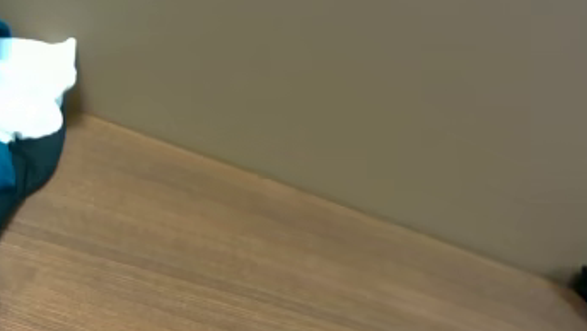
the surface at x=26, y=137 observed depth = 470 mm
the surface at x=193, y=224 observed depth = 479 mm
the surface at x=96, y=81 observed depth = 569 mm
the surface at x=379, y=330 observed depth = 456 mm
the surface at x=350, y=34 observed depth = 565 mm
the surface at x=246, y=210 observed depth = 541 mm
